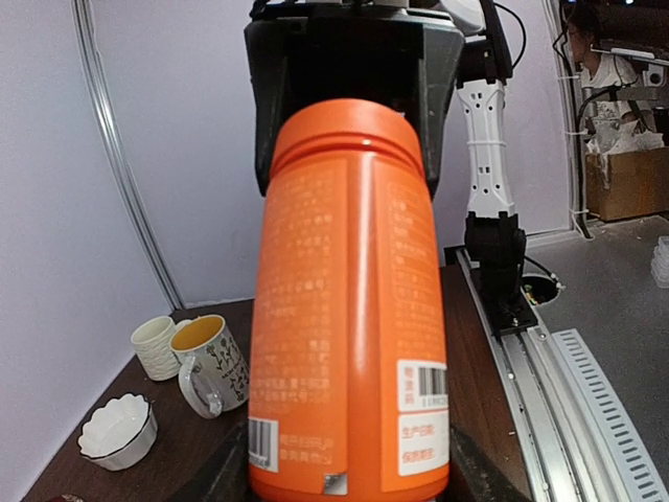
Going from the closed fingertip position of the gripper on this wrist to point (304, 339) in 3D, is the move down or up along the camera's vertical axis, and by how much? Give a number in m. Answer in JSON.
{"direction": "up", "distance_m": 0.037}

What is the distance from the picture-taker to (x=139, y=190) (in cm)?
78.6

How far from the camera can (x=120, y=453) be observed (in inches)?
13.94

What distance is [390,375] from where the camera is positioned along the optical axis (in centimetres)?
6.9

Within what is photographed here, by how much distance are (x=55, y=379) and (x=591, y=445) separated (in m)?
0.816

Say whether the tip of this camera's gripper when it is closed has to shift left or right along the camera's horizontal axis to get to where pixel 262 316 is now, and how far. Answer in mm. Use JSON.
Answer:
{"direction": "left", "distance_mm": 21}

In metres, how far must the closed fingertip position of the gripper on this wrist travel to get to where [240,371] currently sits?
0.407

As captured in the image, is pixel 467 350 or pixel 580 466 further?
pixel 467 350

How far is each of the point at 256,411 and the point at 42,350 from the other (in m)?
0.674

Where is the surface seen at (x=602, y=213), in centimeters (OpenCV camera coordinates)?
(58.9, -11.0, 64.9)

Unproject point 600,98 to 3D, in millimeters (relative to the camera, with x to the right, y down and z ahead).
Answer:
(516, -328, 526)

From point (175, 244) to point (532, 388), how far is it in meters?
0.836

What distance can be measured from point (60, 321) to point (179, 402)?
0.306 meters

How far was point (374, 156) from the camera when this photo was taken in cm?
8.7

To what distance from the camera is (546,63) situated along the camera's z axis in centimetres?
54.2

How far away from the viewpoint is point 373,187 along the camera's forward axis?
0.083 metres

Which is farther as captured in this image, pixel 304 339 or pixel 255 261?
pixel 255 261

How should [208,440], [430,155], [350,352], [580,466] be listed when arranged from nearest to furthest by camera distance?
[350,352], [430,155], [580,466], [208,440]

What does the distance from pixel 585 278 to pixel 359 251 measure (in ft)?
1.945

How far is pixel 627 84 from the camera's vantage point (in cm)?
49.4

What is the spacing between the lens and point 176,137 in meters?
0.716

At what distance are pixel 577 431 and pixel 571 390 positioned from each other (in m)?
0.059

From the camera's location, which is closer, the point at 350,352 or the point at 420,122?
the point at 350,352

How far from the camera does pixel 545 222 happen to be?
0.680 metres

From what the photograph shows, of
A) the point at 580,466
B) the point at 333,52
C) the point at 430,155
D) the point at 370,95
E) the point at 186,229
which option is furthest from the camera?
the point at 186,229

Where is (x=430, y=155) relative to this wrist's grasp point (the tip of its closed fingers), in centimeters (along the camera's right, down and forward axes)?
(2.8, -8.9, 2.0)

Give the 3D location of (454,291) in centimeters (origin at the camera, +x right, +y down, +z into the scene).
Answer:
(19.4, 5.1, 59.9)
